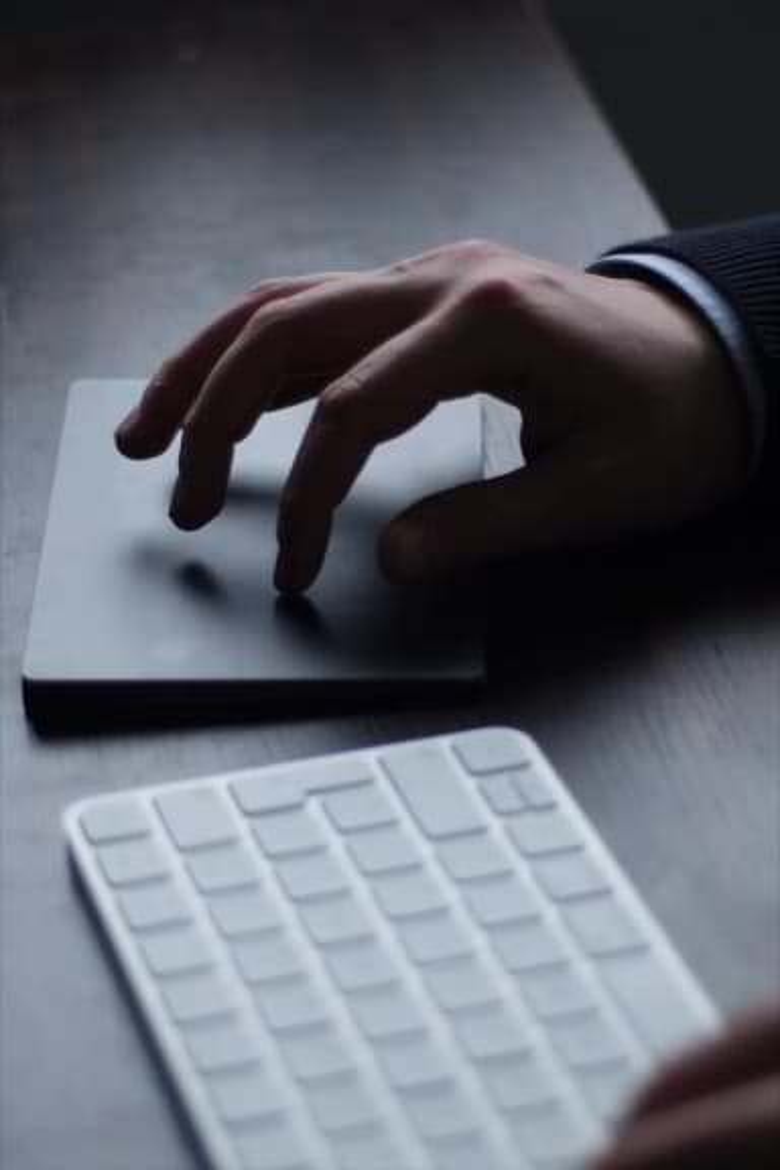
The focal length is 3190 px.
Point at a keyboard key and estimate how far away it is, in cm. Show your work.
Pixel: (653, 1000)
Endpoints: (614, 955), (687, 1041)
Size in pixels = √((687 - 614)² + (1041 - 955)²) = 113 px
Actual size ≈ 2.5 cm
Distance = focal length · actual size / size in pixels = 3190 · 2.5 / 113 = 70.6 cm
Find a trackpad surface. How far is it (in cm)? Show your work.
Pixel: (224, 571)
Endpoints: (37, 583), (476, 583)
Size in pixels = 476 - 37 = 439 px
Actual size ≈ 11.7 cm
Distance = focal length · actual size / size in pixels = 3190 · 11.7 / 439 = 85.0 cm
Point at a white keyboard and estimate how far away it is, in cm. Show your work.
Pixel: (388, 959)
Endpoints: (90, 892), (711, 1026)
Size in pixels = √((711 - 90)² + (1026 - 892)²) = 635 px
Actual size ≈ 14.3 cm
Distance = focal length · actual size / size in pixels = 3190 · 14.3 / 635 = 71.8 cm
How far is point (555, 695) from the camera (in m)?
0.826
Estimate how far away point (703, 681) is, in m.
0.828
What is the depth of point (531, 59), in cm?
120.3
